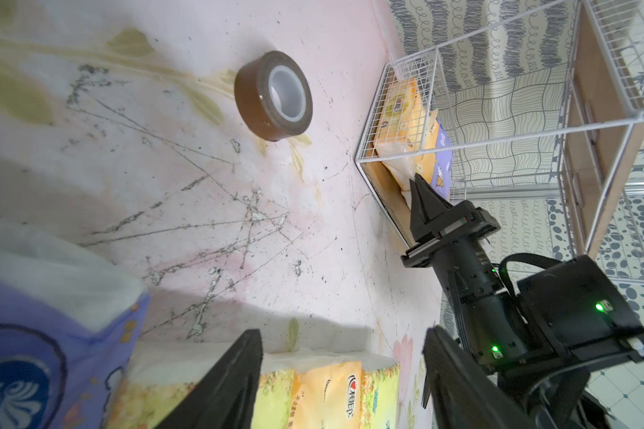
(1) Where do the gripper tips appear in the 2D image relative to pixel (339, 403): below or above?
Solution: The gripper tips appear above pixel (339, 403) in the 2D image.
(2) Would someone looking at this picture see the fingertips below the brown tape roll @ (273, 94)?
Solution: Yes.
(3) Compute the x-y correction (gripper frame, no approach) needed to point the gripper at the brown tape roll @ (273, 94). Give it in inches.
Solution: Go 2.1 in left and 2.8 in up.
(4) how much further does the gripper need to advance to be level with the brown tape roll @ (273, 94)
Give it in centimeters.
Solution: Approximately 13.8 cm.
